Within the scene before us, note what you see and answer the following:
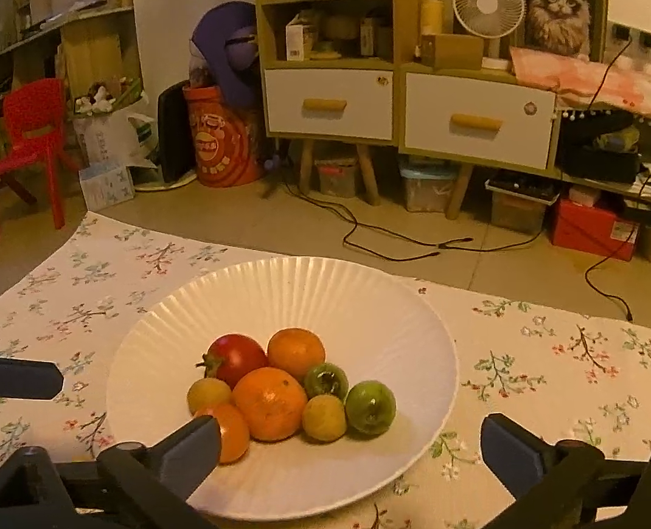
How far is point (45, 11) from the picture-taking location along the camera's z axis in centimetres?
177.6

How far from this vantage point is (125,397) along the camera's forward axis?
9.54 inches

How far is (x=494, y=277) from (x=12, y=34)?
8.582ft

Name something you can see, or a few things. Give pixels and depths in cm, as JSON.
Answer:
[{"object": "white ribbed plate", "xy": [367, 291], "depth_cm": 32.2}, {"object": "floral tablecloth", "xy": [628, 388], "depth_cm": 25.5}, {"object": "red chair", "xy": [29, 145], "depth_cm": 138.7}, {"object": "red tomato", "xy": [236, 358], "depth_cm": 26.5}]

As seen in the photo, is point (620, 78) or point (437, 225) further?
point (437, 225)

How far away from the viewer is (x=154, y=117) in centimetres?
162.0

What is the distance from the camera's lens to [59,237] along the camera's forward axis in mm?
1296

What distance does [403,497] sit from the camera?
217 millimetres

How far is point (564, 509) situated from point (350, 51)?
1.29 m

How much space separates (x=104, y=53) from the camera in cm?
158.3

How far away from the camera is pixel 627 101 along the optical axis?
0.81 meters

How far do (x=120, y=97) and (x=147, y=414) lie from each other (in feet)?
5.18

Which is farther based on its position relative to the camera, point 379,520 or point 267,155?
point 267,155

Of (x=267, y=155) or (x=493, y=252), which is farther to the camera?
(x=267, y=155)

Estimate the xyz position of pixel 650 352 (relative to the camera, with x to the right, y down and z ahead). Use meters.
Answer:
(0.253, 0.062, 0.281)

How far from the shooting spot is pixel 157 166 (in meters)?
1.55

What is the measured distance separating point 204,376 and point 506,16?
3.619 feet

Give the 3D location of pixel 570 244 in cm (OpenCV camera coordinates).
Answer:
(62.4, -6.6, 104.1)
